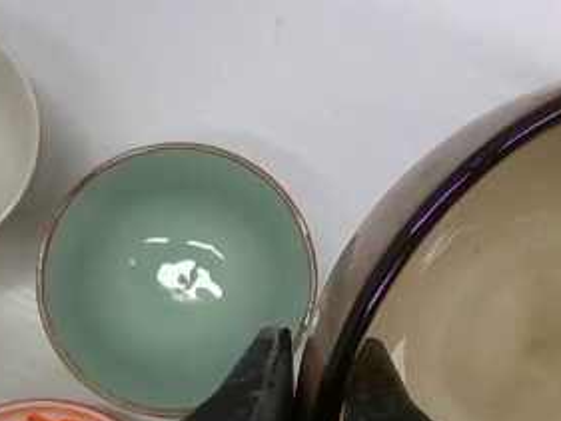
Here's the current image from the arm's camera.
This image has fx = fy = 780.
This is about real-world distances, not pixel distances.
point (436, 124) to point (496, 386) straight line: 27.5 centimetres.
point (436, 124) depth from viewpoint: 43.3 centimetres.
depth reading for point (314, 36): 43.8 centimetres.
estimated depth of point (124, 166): 35.7 centimetres.
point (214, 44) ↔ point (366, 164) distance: 10.4 centimetres.
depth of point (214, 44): 43.2 centimetres.
